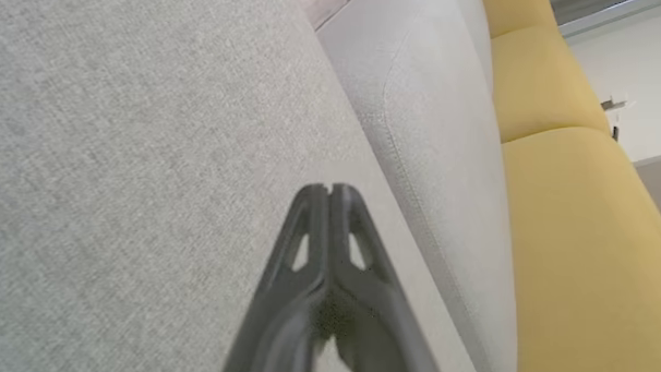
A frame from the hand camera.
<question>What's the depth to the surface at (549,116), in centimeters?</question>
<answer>168.1 cm.</answer>
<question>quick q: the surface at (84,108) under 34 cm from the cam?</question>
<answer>Yes</answer>
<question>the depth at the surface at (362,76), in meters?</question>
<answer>0.682 m, roughly.</answer>
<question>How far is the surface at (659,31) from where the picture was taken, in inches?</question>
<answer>Depth: 105.2 in.</answer>
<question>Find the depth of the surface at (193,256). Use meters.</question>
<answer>0.185 m, roughly.</answer>
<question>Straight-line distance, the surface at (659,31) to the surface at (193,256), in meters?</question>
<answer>It comes to 3.135 m.</answer>
